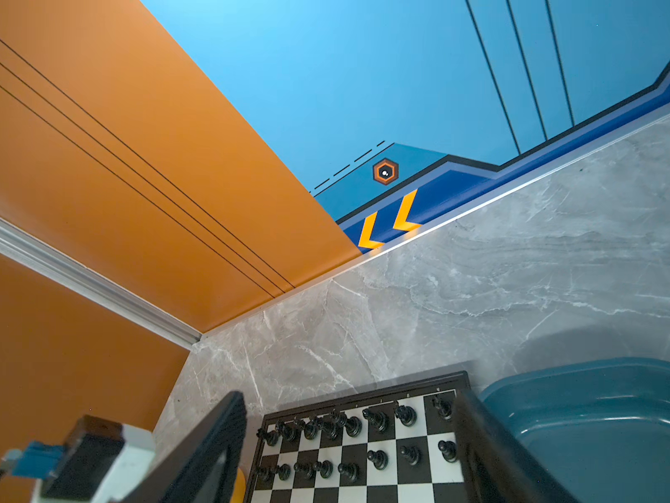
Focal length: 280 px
<question>Is the point at 400,331 less than 800 millimetres out from the lens? Write 1 for yes and 0 for no.</question>
<answer>1</answer>
<question>Tell me how far it is between the point at 405,126 and the point at 105,392. A rough figure will do. Say it as you would aloud.</question>
<answer>Eight hundred forty-one millimetres.</answer>
<question>need distance the point at 400,331 to the point at 236,91
A rough figure will do. Say it as you would aloud.</question>
<answer>Four hundred one millimetres.</answer>
<question>Estimate the camera's range to the point at 405,126. A rough figure will do. Say it as you would aloud.</question>
<answer>Four hundred eighteen millimetres.</answer>
<question>distance from camera to the point at 105,392? A rough figure will do. Say it as you would aloud.</question>
<answer>Six hundred eighty-six millimetres.</answer>
<question>Does the point at 598,405 appear deeper in the image than the point at 317,83? Write 1 for yes and 0 for no.</question>
<answer>0</answer>
<question>Give me the range from the camera to the point at 176,403. A rough figure will do. Say it as you would aloud.</question>
<answer>Seven hundred one millimetres.</answer>
<question>How far off is the point at 598,405 from the point at 176,403? A rough figure will do. Say it as you would aloud.</question>
<answer>Seven hundred ninety-two millimetres.</answer>
